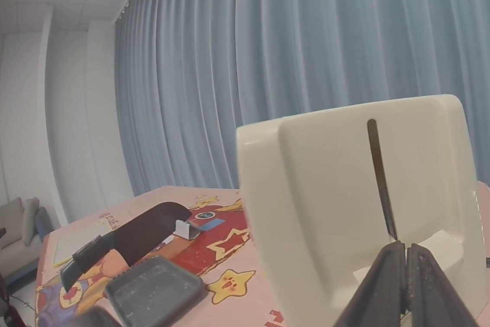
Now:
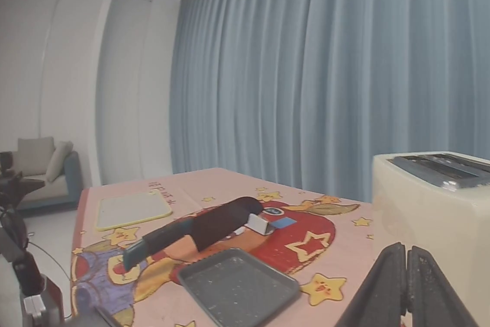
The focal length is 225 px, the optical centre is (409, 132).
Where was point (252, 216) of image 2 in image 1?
[178, 223]
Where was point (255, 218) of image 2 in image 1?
[181, 224]
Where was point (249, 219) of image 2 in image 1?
[176, 226]
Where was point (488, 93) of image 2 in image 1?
[426, 58]
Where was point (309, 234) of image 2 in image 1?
[232, 232]
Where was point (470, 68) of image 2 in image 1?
[404, 35]
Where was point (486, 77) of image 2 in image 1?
[422, 42]
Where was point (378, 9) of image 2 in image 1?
out of view
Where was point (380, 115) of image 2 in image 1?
[320, 100]
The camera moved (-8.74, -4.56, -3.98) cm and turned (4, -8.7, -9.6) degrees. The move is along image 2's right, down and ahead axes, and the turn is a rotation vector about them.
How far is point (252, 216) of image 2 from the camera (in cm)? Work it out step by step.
Same point in image 1: (178, 223)
Lens distortion: too large to triangulate
Depth ≈ 35.7 cm
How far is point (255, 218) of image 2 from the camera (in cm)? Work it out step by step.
Same point in image 1: (181, 224)
Lens distortion: too large to triangulate
Depth ≈ 35.2 cm
